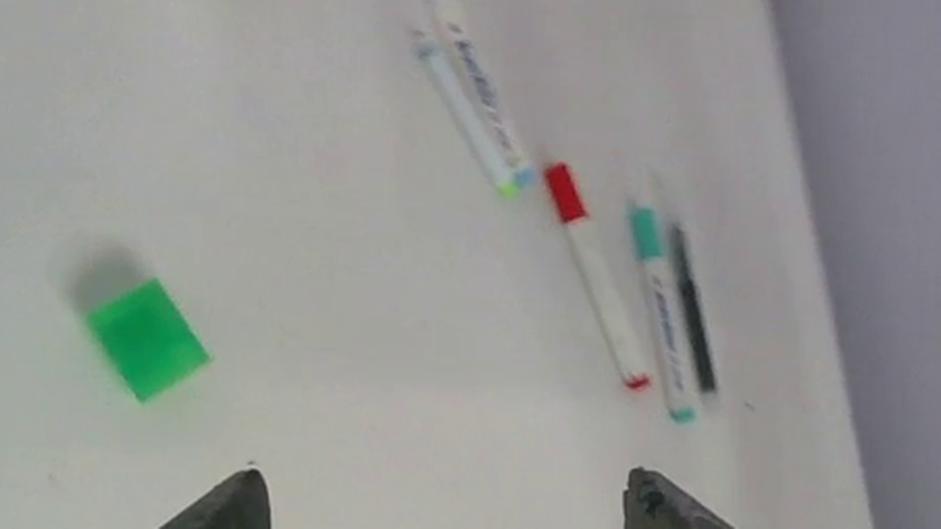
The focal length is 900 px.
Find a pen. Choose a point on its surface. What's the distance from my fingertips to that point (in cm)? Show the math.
Where the fingertips would meet: pixel (447, 491), depth ≈ 14.9 cm
Pen: pixel (602, 288), depth ≈ 45.8 cm
Forward = object depth - fingertip depth = 45.8 - 14.9 = 30.9 cm
Right of the fingertips ≈ 7.6 cm
Down from the fingertips ≈ -6.7 cm
Straight-line distance = √(forward² + right² + down²) = √(30.9² + 7.6² + (-6.7)²) = 32.5 cm
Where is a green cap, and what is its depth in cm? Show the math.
Position in the image: (142, 330)
Opposite edges: (118, 295), (176, 382)
Size in the image = √((176 - 118)² + (382 - 295)²) = 105 px
Real size ≈ 3.0 cm
Depth = focal length · real size / size in the image = 900 · 3.0 / 105 = 25.7 cm
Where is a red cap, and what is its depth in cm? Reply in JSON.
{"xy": [558, 178], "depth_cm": 45.1}
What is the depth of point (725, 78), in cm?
65.2
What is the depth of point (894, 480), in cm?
71.0
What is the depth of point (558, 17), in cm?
50.1
